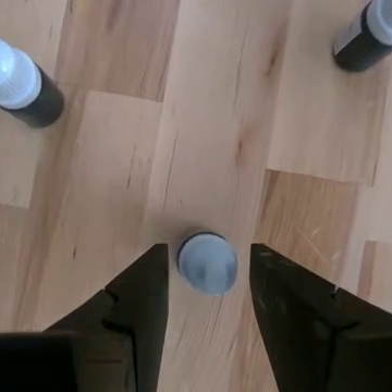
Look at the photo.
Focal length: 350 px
**In the real world, how wide is the small round-topped bottle located at [207, 263]?**
The width of the small round-topped bottle located at [207, 263] is 2.0 cm.

**How far does the camera sit from the small round-topped bottle located at [207, 263]?**
The small round-topped bottle located at [207, 263] sits 10.4 cm from the camera.

